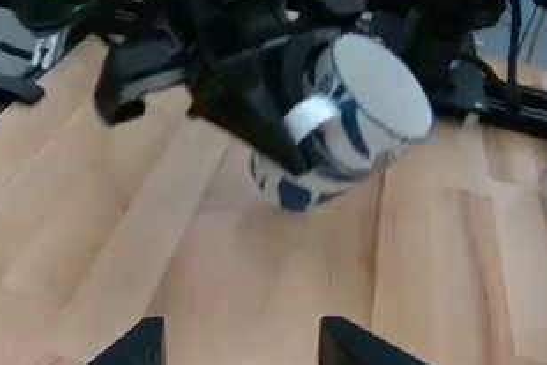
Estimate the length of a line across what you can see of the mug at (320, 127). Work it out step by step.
Physical size ≈ 12.5 cm
Endpoints: (251, 173), (409, 70)
Size in the image = sqrt((409 - 251)^2 + (173 - 70)^2) = 189 px
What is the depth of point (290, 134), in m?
0.332
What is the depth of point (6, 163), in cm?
45.0
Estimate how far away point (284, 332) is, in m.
0.359
